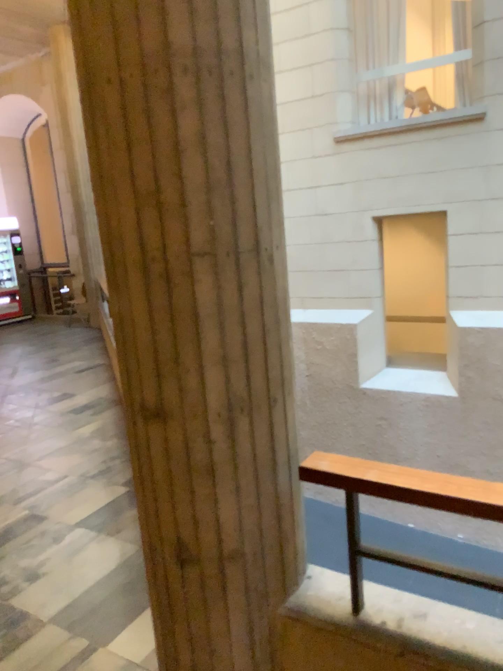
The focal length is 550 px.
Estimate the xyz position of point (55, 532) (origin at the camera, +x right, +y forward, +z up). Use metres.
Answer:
(-1.08, 3.04, -1.13)

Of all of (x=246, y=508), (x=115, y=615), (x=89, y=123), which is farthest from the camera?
(x=115, y=615)

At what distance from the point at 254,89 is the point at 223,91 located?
10 centimetres

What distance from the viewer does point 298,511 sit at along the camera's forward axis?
172 cm

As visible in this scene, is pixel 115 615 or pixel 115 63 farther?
pixel 115 615

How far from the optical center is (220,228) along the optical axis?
4.61 feet

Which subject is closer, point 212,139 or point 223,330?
point 212,139

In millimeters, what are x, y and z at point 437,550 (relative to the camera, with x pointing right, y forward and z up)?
(517, 1515, -614)

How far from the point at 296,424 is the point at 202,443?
340 mm

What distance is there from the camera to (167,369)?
57.8 inches

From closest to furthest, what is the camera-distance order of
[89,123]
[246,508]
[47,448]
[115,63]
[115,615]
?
1. [115,63]
2. [89,123]
3. [246,508]
4. [115,615]
5. [47,448]

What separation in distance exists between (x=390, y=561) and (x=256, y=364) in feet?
2.18

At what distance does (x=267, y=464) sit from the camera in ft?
5.14

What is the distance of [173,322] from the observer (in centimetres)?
143

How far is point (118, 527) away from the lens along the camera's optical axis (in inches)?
119

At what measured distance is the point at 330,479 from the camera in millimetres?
1512

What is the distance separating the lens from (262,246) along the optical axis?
1.48 meters

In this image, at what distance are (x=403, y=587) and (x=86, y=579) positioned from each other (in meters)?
1.59

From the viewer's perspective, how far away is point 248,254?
146 cm

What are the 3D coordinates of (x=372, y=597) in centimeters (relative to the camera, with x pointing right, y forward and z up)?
(36, 162, -80)

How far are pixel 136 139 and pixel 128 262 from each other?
310mm

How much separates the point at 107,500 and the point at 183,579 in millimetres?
1863

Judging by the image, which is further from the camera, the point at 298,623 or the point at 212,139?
the point at 298,623
